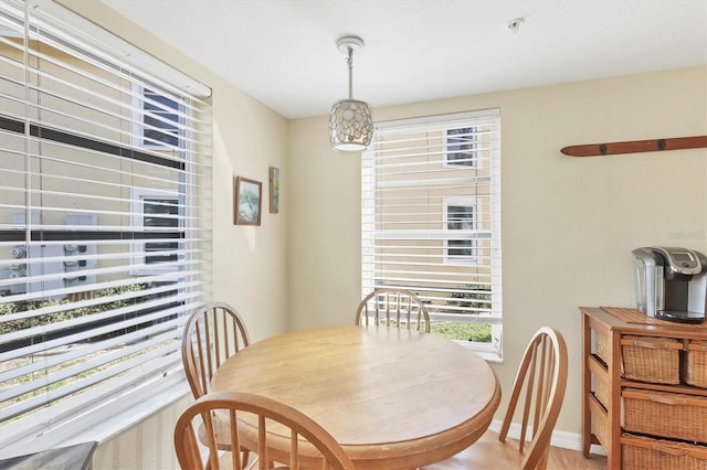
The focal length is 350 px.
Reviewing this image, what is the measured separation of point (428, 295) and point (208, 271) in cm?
156

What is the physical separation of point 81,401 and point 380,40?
83.2 inches

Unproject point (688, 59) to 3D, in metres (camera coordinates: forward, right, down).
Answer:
(1.98, 1.88, -0.99)

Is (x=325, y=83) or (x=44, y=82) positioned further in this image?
(x=325, y=83)

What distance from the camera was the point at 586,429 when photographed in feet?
7.06

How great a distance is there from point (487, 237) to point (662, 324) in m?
1.05

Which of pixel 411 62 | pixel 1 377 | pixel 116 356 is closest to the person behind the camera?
pixel 1 377

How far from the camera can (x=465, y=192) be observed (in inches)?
102

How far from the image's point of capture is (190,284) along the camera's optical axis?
205 centimetres

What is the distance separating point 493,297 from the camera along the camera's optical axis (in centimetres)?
251

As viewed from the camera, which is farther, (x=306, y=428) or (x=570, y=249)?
(x=570, y=249)

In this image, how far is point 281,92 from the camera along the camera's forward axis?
95.7 inches

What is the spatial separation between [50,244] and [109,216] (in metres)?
0.29

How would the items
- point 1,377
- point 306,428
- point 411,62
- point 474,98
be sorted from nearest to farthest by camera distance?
1. point 306,428
2. point 1,377
3. point 411,62
4. point 474,98

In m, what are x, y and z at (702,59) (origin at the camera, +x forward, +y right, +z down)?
(1.98, 1.95, -0.99)

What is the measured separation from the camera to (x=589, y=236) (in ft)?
7.36

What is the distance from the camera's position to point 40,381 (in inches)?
52.7

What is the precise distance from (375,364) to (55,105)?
1.66 m

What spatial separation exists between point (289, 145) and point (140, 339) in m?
1.84

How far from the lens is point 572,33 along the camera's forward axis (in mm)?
1723

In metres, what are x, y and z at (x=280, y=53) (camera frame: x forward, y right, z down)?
(1.91, -0.40, -0.98)

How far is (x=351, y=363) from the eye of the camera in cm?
146

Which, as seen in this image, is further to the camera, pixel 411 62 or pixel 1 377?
pixel 411 62
